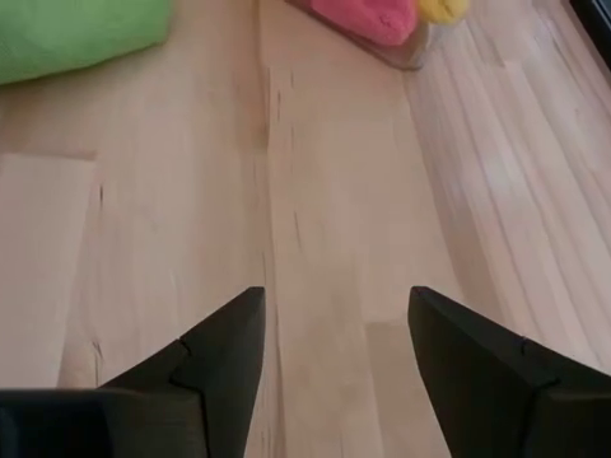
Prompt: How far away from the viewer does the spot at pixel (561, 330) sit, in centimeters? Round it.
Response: Around 26 cm

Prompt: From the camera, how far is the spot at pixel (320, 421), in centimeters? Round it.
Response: Around 19 cm

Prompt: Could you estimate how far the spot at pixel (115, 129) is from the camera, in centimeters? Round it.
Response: Around 23 cm

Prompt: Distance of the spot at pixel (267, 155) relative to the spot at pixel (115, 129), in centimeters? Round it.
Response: Around 9 cm

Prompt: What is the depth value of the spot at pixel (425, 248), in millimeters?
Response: Around 253 mm

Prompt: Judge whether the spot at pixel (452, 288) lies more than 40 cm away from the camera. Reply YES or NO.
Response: NO

